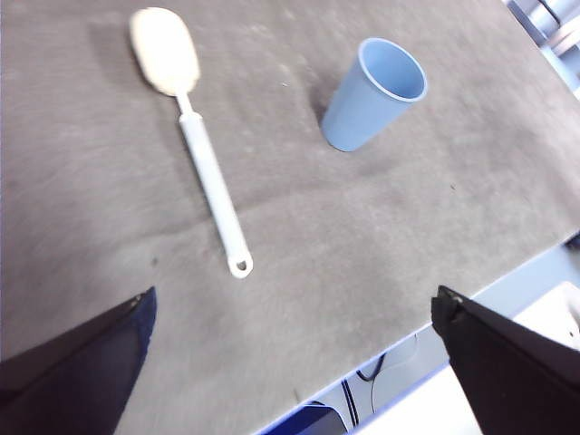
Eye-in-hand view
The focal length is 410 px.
Operator: I want to add a text label beside the brush handle seen at (x=240, y=262) on its side away from the gripper. Should it go to the left or right of the brush handle seen at (x=240, y=262)?
Robot: Left.
Operator: Reading the image line by line, starting at the top like a page of text, which of the brush handle seen at (x=240, y=262) or the cup seen at (x=390, y=72) comes earlier?
Robot: The cup.
Operator: Reading this image like a line of English text, which would you reach first, the brush handle seen at (x=240, y=262) or the cup seen at (x=390, y=72)?
Robot: The brush handle.
